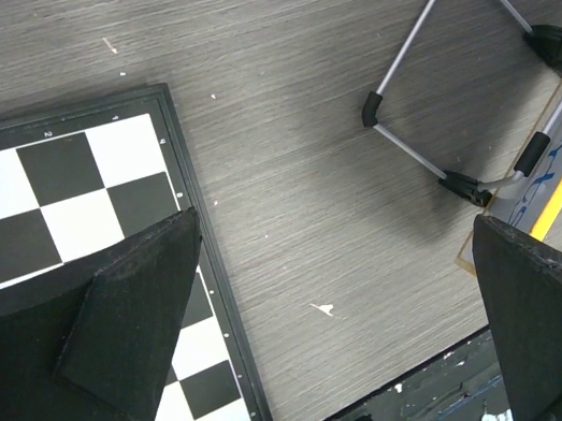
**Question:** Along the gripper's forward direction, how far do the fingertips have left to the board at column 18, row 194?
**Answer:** About 7.0 cm.

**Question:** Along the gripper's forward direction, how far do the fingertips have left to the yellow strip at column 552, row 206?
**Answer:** About 2.8 cm.

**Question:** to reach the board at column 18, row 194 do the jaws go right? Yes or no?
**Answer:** No.

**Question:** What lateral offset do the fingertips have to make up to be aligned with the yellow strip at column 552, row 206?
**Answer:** 9.0 cm to the right.

